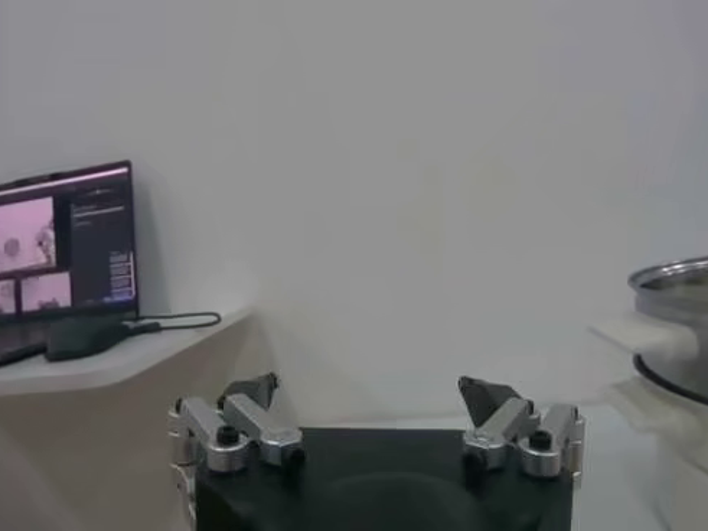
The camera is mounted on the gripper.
The camera is separated from the surface at (10, 175) by 86.0 centimetres.
Looking at the surface at (105, 394) and the surface at (607, 381), the one further back is the surface at (105, 394).
The camera sees the surface at (691, 442) at a depth of 33.9 centimetres.
The real-world distance between the surface at (382, 22) and the surface at (691, 442) is approximately 64.6 centimetres.
In the real scene, the surface at (330, 422) and the surface at (105, 394) are separated by 41.8 centimetres, point to point.
The surface at (382, 22) appears at a camera distance of 70.9 centimetres.
Taking depth into account, the surface at (607, 381) and the surface at (564, 186) are 28.6 centimetres apart.
